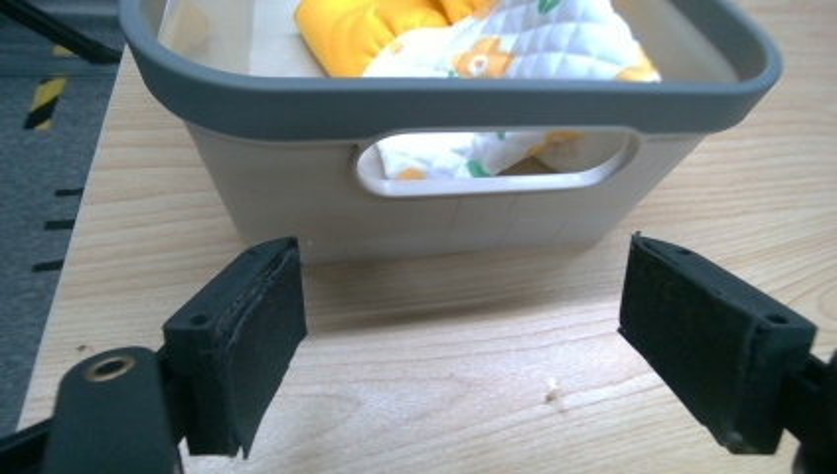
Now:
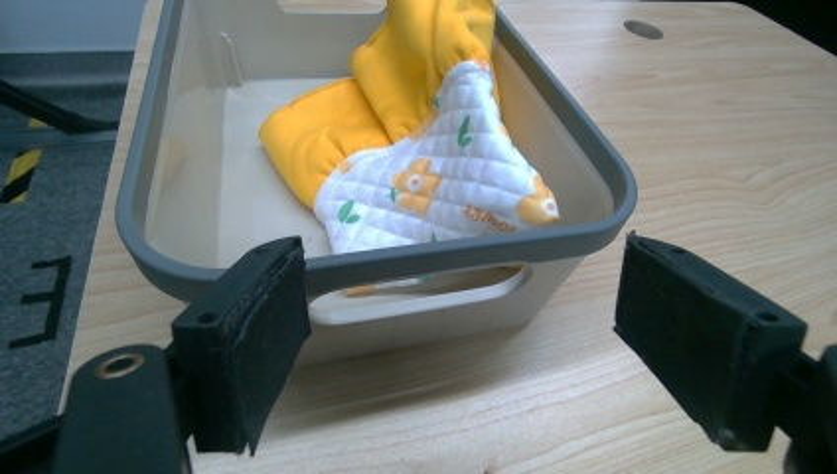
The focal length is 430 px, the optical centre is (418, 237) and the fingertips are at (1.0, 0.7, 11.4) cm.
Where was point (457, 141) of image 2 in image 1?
[537, 8]
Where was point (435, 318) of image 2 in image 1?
[503, 210]
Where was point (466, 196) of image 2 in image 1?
[548, 70]
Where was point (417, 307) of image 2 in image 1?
[487, 187]
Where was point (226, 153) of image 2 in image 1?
[255, 38]
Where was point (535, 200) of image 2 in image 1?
[638, 74]
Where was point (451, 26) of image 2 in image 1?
out of view
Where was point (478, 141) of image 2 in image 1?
[568, 2]
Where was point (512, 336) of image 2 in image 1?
[578, 255]
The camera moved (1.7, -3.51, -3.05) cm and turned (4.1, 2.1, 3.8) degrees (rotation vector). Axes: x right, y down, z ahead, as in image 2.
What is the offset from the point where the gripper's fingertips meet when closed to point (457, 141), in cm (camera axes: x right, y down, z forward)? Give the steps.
Match in image 1: (537, 8)
Lens distortion: small
Corrected for the turn = (537, 8) rotated by (-4.1, -2.1, -3.8) degrees = (503, 41)
Parallax in y = 41 - 141 = -100 px
Pixels from centre = 41 - 237 = -196 px
Depth = (focal length * move down - pixels from centre * move ahead) / parallax = (430 * (-3.51) - (-196) * (-3.05)) / (-100) = (-1509.3 - 597.8) / (-100) = -2107.1 / (-100) = 21.1 cm
Right of the camera = (x - centre x) * depth / focal length = (457 - 418) * 21.1 / 430 = 1.9 cm
Down from the camera = (y - centre y) * depth / focal length = (141 - 237) * 21.1 / 430 = -4.7 cm
Offset = (right, down, depth) - fingertips = (1.9, -4.7, 21.1) - (1.0, 0.7, 11.4) = (0.9, -5.4, 9.7) cm
Would closing now pinch that exact spot? no
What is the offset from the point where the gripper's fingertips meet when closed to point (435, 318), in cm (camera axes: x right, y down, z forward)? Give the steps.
Match in image 1: (503, 210)
Lens distortion: small
Corrected for the turn = (503, 210) rotated by (-4.1, -2.1, -3.8) degrees = (486, 236)
Parallax in y = 236 - 318 = -82 px
Pixels from centre = 236 - 237 = -1 px
Depth = (focal length * move down - pixels from centre * move ahead) / parallax = (430 * (-3.51) - (-1) * (-3.05)) / (-82) = (-1509.3 - 3.05) / (-82) = -1512.35 / (-82) = 18.4 cm
Right of the camera = (x - centre x) * depth / focal length = (435 - 418) * 18.4 / 430 = 0.7 cm
Down from the camera = (y - centre y) * depth / focal length = (318 - 237) * 18.4 / 430 = 3.5 cm
Offset = (right, down, depth) - fingertips = (0.7, 3.5, 18.4) - (1.0, 0.7, 11.4) = (-0.3, 2.8, 7.0) cm
Would closing now pinch that exact spot? no
